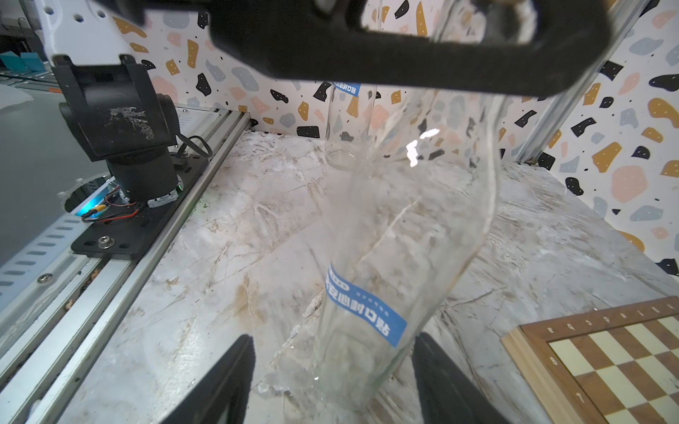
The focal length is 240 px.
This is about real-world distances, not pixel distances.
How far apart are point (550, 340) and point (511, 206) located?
0.271 metres

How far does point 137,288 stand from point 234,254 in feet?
0.313

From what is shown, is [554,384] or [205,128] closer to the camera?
[554,384]

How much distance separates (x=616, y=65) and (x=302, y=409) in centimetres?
74.2

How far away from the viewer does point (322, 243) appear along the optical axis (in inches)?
12.32

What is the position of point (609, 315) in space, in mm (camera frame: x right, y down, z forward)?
(288, 103, 249)

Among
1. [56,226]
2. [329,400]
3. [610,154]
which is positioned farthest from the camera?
[610,154]

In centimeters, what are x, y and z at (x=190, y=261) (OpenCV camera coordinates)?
(-16.3, 5.4, 26.8)

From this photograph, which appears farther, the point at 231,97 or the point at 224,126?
the point at 231,97

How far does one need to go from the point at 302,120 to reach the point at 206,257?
40.9 cm

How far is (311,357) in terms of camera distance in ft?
0.702

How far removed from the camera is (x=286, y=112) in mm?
576

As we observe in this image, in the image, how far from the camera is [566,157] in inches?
20.85

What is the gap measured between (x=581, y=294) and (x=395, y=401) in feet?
0.961

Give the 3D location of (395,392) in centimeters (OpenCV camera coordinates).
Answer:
(5.2, 14.5, 20.3)

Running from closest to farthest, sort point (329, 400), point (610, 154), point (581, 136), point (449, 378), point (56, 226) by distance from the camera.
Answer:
point (449, 378) → point (329, 400) → point (56, 226) → point (610, 154) → point (581, 136)

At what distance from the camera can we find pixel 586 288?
315mm

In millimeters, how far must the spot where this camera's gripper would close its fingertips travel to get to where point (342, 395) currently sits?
123

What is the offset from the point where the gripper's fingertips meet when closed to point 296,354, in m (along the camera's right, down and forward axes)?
(-0.035, 0.070, 0.119)

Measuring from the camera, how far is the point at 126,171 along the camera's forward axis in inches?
10.65

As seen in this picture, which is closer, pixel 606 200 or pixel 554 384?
pixel 554 384

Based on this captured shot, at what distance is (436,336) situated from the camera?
242 millimetres

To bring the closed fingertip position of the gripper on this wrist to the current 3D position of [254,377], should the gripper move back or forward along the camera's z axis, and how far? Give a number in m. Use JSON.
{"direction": "forward", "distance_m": 0.102}

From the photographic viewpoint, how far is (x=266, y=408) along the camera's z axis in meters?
0.185

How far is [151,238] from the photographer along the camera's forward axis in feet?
0.901

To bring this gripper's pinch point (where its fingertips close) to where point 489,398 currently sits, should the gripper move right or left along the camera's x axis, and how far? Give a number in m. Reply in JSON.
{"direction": "right", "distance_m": 0.136}

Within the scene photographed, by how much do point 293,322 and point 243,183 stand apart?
0.229 metres
